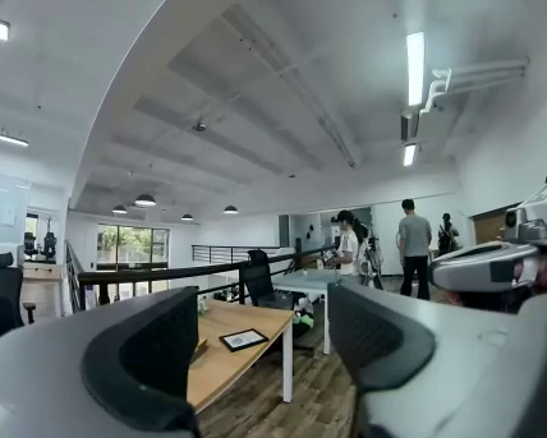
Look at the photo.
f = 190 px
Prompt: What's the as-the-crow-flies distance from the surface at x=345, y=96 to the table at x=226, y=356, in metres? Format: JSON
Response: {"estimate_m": 3.69}

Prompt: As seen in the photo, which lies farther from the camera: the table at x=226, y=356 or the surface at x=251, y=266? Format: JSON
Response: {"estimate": "surface at x=251, y=266"}

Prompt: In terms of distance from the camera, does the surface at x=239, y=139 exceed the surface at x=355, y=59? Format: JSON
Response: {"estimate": true}

